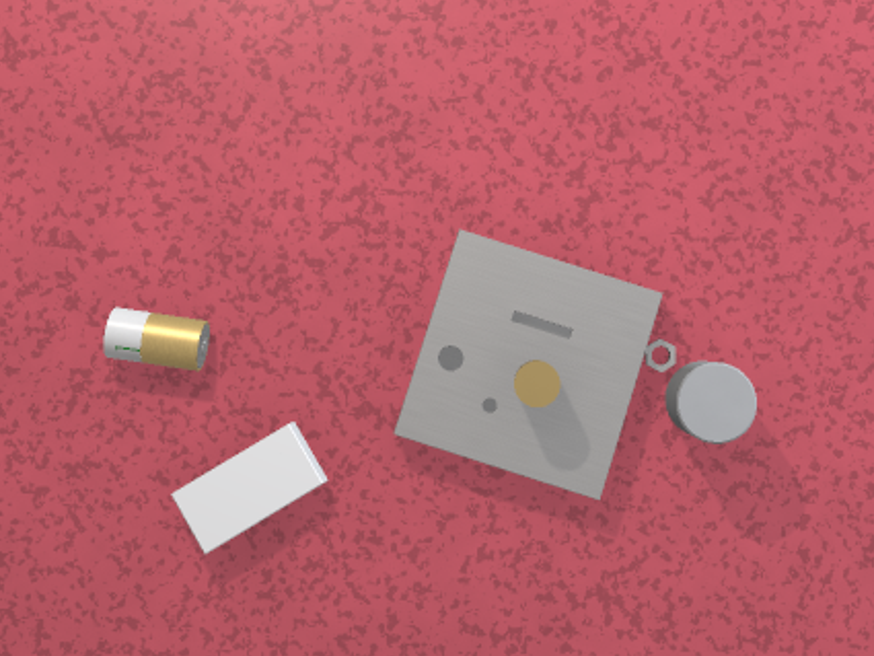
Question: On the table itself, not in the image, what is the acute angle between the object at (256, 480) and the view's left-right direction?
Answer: Approximately 31 degrees.

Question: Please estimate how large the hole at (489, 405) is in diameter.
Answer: Approximately 1.0 cm.

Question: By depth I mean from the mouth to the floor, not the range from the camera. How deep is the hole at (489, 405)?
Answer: Approximately 1.3 cm.

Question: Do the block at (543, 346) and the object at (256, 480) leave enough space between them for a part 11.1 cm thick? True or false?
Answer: False.

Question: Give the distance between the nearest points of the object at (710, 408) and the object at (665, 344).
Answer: Approximately 0.5 cm.

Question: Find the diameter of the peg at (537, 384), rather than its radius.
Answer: Approximately 2.8 cm.

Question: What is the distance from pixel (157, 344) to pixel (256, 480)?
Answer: Approximately 10.8 cm.

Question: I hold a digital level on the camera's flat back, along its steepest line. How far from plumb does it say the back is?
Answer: Approximately 87 degrees.

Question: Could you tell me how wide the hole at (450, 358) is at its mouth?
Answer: Approximately 1.6 cm.

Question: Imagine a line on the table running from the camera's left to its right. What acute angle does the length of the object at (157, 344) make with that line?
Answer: Approximately 9 degrees.

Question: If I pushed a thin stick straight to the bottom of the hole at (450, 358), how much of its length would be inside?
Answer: Approximately 1.6 cm.

